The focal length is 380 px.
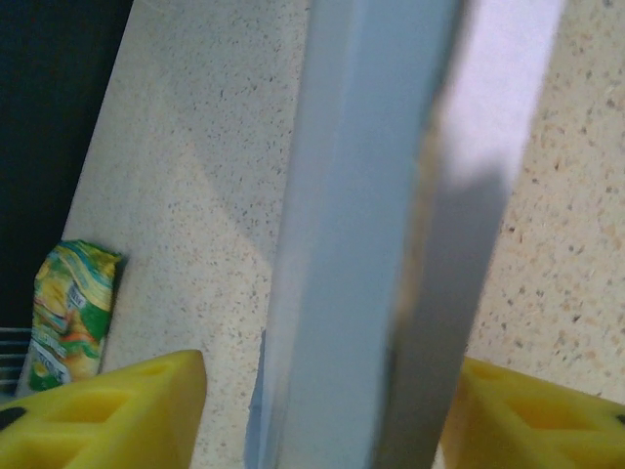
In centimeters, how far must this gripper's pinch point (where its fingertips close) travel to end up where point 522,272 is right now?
10.5

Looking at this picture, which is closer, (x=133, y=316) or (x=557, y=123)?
(x=557, y=123)

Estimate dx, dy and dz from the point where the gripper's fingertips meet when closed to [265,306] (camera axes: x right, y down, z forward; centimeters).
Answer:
(-3.1, 1.1, 14.7)

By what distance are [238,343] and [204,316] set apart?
1.71 inches

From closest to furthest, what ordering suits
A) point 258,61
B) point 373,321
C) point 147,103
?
1. point 373,321
2. point 258,61
3. point 147,103

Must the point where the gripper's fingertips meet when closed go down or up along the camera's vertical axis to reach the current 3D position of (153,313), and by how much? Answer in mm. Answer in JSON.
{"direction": "down", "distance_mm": 33}

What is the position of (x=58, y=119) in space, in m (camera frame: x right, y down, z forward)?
(-0.344, -0.155, 0.509)

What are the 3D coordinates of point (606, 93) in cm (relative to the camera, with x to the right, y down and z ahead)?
(11.5, -5.5, 14.6)

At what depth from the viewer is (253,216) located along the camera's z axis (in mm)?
265

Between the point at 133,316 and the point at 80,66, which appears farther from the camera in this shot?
the point at 80,66

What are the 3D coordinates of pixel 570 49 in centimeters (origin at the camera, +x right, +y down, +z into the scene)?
(10.8, -7.7, 15.8)

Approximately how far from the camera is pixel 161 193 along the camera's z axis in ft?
1.167

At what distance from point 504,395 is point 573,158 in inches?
4.77

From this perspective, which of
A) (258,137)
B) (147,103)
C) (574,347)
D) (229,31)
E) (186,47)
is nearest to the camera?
(574,347)

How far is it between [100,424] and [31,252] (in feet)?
1.889

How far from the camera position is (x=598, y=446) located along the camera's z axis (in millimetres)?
56

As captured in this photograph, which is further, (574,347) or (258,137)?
(258,137)

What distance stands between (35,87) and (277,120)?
0.412 metres

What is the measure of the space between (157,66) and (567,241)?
16.89 inches

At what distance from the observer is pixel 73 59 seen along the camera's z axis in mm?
509

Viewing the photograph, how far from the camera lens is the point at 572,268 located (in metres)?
0.142

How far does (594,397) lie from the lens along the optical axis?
0.068 m

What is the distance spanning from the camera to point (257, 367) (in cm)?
23.4

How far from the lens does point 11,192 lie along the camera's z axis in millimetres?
488

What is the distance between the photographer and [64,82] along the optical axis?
508mm

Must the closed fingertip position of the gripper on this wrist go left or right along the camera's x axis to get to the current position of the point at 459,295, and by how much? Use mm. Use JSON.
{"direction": "right", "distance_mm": 20}

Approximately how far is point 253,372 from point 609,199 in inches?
7.94
